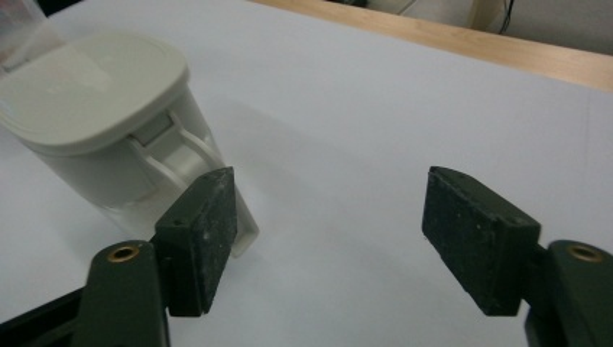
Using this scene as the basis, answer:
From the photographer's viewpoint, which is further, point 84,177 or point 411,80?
point 411,80

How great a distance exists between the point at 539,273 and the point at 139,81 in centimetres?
14.9

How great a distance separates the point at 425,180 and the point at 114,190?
0.190m

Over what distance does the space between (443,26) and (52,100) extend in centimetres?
41.2

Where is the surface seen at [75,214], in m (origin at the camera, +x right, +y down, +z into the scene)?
(-0.175, 0.032, 0.237)

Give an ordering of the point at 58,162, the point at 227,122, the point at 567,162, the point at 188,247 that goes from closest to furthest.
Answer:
the point at 188,247, the point at 58,162, the point at 567,162, the point at 227,122

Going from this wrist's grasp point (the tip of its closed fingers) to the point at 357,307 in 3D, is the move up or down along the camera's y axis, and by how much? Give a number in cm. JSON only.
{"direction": "down", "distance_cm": 6.7}

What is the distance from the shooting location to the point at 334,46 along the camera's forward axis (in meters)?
0.351

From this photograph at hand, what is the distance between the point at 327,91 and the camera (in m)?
0.301

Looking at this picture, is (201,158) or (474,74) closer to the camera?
(201,158)

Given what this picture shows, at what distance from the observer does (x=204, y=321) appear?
17.7 centimetres

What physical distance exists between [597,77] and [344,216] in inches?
11.74

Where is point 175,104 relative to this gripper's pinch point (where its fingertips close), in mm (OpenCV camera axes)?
(-64, -35, 19)

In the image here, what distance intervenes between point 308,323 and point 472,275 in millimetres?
116

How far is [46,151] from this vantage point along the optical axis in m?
0.118

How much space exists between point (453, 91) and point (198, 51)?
0.946ft

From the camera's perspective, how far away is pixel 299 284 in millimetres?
185

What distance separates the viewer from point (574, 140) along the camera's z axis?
229 millimetres

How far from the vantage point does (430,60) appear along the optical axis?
0.316 meters

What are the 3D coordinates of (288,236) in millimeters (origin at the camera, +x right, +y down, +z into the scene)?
(-11, 41, 206)

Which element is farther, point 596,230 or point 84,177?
point 596,230

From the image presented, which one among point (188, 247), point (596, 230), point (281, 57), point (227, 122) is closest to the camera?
point (188, 247)

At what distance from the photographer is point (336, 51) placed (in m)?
0.345

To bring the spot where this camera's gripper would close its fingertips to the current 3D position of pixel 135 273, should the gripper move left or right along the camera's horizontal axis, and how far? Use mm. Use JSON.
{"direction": "left", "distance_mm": 41}

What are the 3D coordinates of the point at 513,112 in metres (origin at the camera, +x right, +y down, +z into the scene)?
(0.170, -0.050, 0.255)

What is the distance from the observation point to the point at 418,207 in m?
0.209

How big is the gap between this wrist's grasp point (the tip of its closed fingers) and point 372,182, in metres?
0.121
